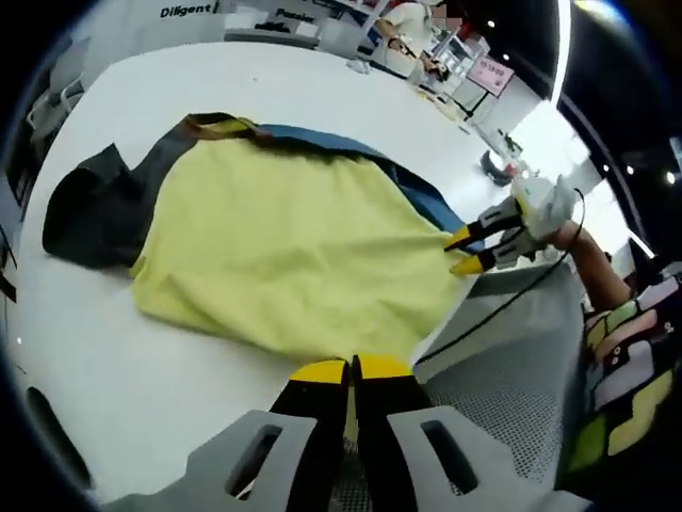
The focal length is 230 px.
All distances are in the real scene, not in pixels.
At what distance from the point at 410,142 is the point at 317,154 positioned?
31.2cm

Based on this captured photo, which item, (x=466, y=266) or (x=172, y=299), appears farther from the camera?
(x=466, y=266)

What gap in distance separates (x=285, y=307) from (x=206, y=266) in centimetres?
7.4

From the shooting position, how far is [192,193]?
0.18 m

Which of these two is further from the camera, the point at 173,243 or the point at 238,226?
the point at 238,226

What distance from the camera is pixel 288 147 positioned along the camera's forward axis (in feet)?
0.89

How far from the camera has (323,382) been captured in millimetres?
81

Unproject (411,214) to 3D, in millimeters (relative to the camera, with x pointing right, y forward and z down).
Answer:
(91, 300, -56)

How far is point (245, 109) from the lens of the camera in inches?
11.30

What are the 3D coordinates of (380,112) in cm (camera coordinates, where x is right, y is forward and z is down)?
(9.5, 52.2, -38.8)

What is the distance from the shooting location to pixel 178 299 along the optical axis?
135mm

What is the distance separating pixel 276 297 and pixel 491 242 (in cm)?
44.9

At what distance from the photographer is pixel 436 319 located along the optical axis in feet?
0.79

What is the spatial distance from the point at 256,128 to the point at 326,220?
0.15 metres

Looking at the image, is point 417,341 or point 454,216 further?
point 454,216

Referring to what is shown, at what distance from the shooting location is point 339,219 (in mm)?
247

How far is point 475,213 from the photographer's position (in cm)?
45.3

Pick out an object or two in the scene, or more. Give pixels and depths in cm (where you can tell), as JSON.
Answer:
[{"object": "white table", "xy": [161, 395]}, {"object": "yellow garment", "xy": [288, 251], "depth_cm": 19.8}]
